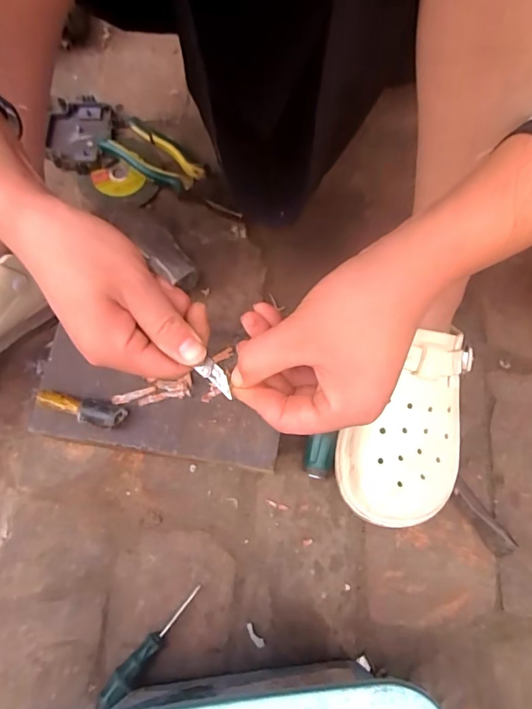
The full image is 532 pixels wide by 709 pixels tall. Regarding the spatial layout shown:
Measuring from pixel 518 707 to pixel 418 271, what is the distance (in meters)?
0.404

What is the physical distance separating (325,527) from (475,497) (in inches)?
5.62

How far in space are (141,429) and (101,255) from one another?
0.203m

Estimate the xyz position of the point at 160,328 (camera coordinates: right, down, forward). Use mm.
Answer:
(-59, -14, 261)

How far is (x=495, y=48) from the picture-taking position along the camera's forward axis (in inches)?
9.05

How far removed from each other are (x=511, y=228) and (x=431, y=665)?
1.235 ft

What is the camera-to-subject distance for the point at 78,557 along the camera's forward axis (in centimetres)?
42.8

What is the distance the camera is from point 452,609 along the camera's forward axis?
416mm

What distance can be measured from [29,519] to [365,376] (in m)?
0.379

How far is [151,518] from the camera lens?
44.7cm

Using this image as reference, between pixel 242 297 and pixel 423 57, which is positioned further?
pixel 242 297

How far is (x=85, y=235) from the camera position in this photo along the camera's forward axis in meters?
0.248

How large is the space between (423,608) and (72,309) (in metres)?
0.394

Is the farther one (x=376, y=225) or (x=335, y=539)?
(x=376, y=225)

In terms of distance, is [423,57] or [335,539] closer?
[423,57]

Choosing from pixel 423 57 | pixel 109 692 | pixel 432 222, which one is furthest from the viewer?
pixel 109 692

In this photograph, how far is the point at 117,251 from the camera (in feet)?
0.832

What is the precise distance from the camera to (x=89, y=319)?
0.820 feet

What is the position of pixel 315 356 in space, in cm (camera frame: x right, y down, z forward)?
(2.4, 0.2, 23.2)

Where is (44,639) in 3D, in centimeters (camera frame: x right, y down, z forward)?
(-19.9, 25.7, 40.5)

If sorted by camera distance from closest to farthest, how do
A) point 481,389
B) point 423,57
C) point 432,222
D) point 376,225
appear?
point 432,222
point 423,57
point 481,389
point 376,225

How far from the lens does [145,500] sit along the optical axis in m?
0.452

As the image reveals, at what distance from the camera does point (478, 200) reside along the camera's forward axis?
223 millimetres
